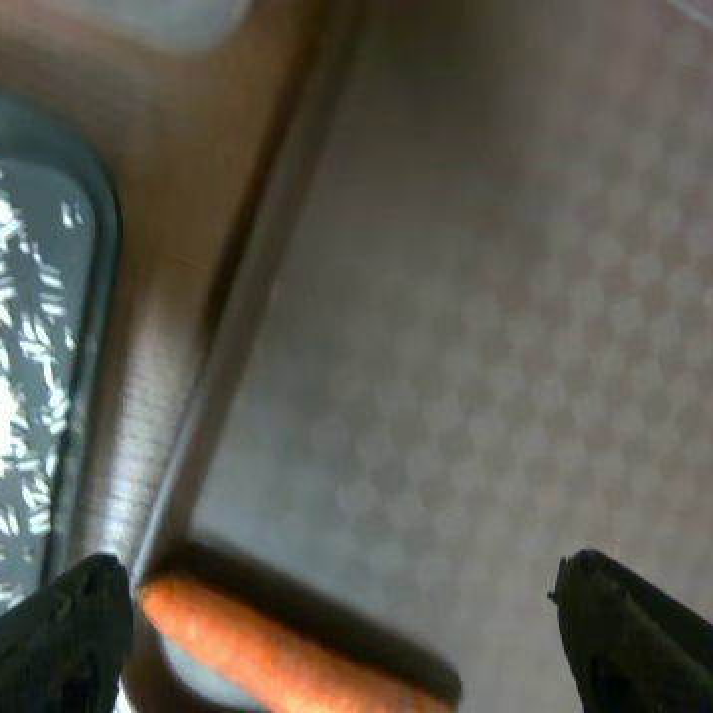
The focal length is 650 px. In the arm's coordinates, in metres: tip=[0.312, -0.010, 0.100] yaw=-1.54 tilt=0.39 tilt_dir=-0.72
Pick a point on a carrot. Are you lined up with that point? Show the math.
Carrot: pixel (302, 680)
Going straight down, the gripper lands at: (242, 407)
Offset right in the picture ≈ 0.013 m
Offset up in the picture ≈ -0.076 m
Picture right, in the arm's axes = (cos(yaw), sin(yaw)) = (cos(-1.54), sin(-1.54)) = (0.031, -1.000)
Picture up, in the arm's axes = (-sin(yaw), cos(yaw)) = (1.000, 0.031)
Move = offset right × picture right + offset up × picture up = 0.013 × (0.031, -1.000) + (-0.076) × (1.000, 0.031) = (-0.076, -0.015) m
Target = tip + move = (0.312, -0.010) + (-0.076, -0.015) = (0.236, -0.025) m
Distance to move = √((-0.076)² + (-0.015)²) = 0.077 m
Lined up (within 0.02 m)? 0.077 ≥ 0.02, so no
